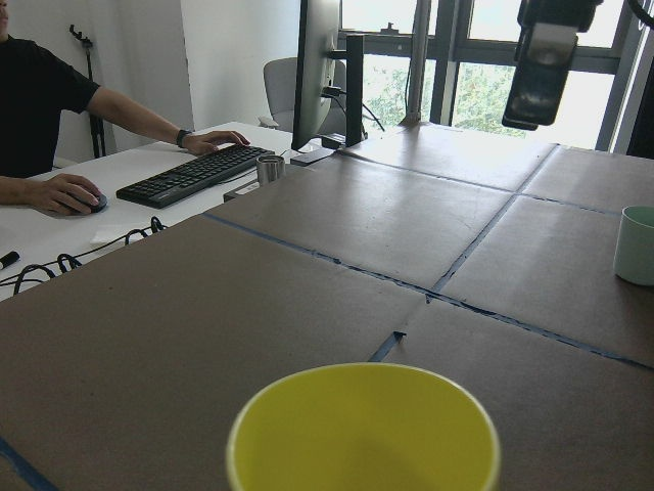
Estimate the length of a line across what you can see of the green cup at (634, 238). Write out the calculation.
True span ≈ 9.6 cm
Edge pixels: (634, 207), (634, 282)
Span in pixels = 282 - 207 = 75 px
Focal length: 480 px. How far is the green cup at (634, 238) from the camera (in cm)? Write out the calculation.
Depth = focal length * true span / span in pixels = 480 * 9.6 / 75 = 61.4 cm
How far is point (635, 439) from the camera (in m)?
0.384
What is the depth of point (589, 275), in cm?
61.1
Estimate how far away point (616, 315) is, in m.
0.535
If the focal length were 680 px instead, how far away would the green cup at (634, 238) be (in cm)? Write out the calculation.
Depth = focal length * true span / span in pixels = 680 * 9.6 / 75 = 87.0 cm
